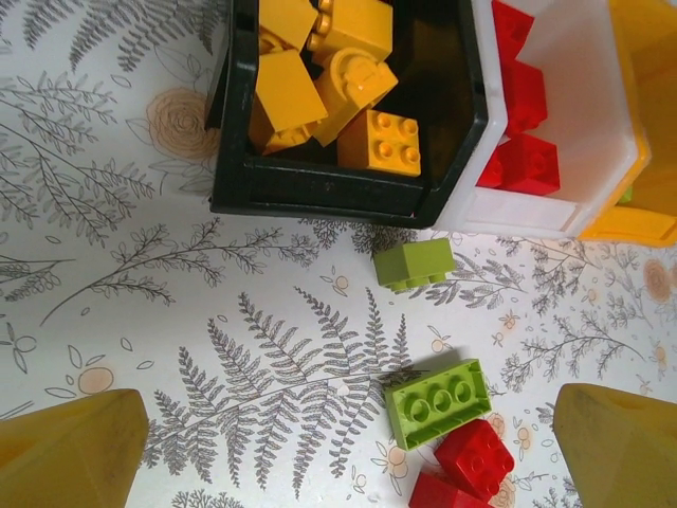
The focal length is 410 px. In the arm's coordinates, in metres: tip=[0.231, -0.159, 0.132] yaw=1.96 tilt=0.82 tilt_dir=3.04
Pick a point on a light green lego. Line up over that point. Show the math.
Light green lego: pixel (428, 406)
Spot straight below the gripper: (235, 382)
Offset right in the image ≈ 0.105 m
Offset up in the image ≈ -0.016 m
Image right, in the arm's axes = (cos(yaw), sin(yaw)) = (cos(1.96), sin(1.96)) = (-0.379, 0.925)
Image up, in the arm's axes = (-sin(yaw), cos(yaw)) = (-0.925, -0.379)
Move = offset right × image right + offset up × image up = 0.105 × (-0.379, 0.925) + (-0.016) × (-0.925, -0.379) = (-0.025, 0.103) m
Goal = tip + move = (0.231, -0.159) + (-0.025, 0.103) = (0.206, -0.056) m
Length of the move = √((-0.025)² + 0.103²) = 0.106 m
Lined up before moving (within 0.02 m)? 0.106 ≥ 0.02, so no
